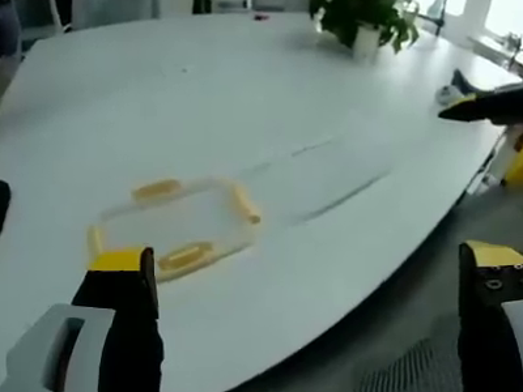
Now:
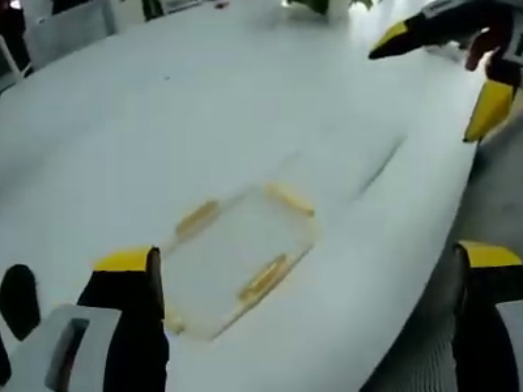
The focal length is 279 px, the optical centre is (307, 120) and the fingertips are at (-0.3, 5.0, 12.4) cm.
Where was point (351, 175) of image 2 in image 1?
[313, 197]
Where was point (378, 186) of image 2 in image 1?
[333, 213]
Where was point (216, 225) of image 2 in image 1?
[173, 203]
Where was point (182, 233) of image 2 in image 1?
[139, 199]
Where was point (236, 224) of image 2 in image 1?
[188, 206]
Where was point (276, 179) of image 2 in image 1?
[239, 180]
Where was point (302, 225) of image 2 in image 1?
[242, 227]
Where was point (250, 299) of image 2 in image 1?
[169, 271]
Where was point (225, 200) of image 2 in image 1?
[187, 184]
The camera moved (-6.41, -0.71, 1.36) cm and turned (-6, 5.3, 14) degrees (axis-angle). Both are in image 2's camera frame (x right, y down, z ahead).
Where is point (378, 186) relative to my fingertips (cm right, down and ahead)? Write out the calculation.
Same point in image 1: (333, 213)
Lens distortion: small
Without the rotation = (333, 213) rotated by (6, -5.3, -14) degrees = (324, 176)
Shift in x = 324 - 378 = -54 px
Pixels from centre = 324 - 307 = 17 px
Depth = (focal length * move right - pixels from centre * move ahead) / shift = (279 * (-6.41) - 17 * 1.36) / (-54) = (-1788.39 - 23.12) / (-54) = -1811.51 / (-54) = 33.5 cm
Right of the camera ~ 8.9 cm
Down from the camera ~ 8.3 cm
From the fingertips = (right, down, depth) - fingertips = (8.9, 8.3, 33.5) - (-0.3, 5.0, 12.4) = (9.2, 3.3, 21.1) cm
Is that point where the fingertips would close? no
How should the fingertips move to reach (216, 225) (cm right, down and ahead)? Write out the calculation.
Same point in image 1: (173, 203)
Lens distortion: too large to triangulate
Estimated depth ~ 28.0 cm
Right of the camera ~ -10.1 cm
Down from the camera ~ 11.6 cm
From the fingertips = (right, down, depth) - fingertips = (-10.1, 11.6, 28.0) - (-0.3, 5.0, 12.4) = (-9.8, 6.6, 15.6) cm
Is that point where the fingertips would close? no
